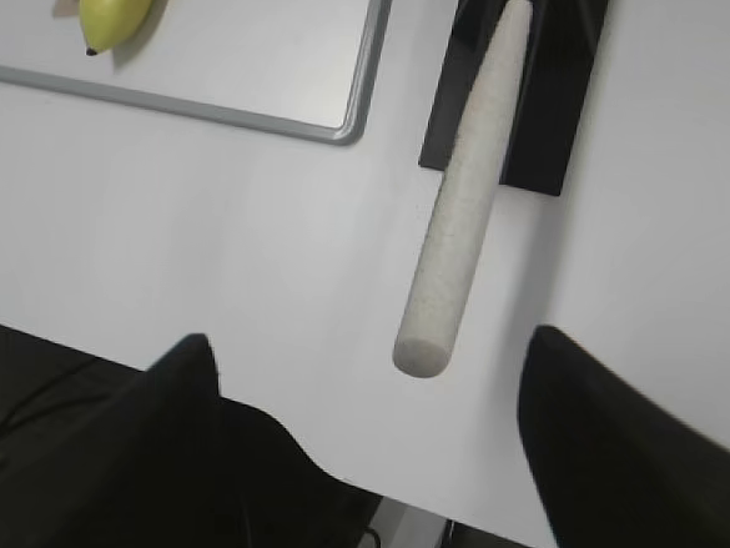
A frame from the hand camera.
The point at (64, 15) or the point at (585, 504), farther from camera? point at (64, 15)
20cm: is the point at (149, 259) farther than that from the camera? yes
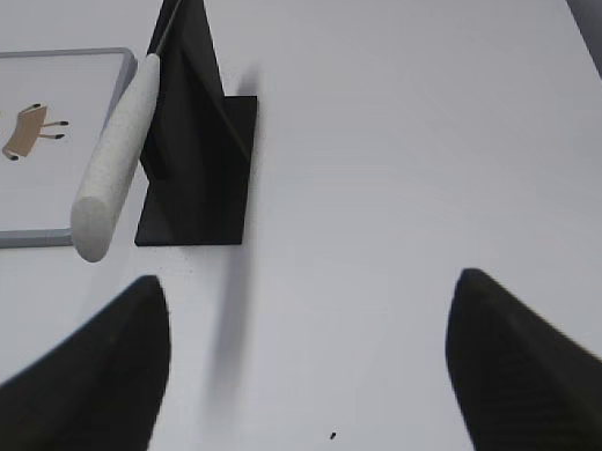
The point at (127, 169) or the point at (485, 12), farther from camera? point at (485, 12)
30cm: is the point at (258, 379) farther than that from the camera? yes
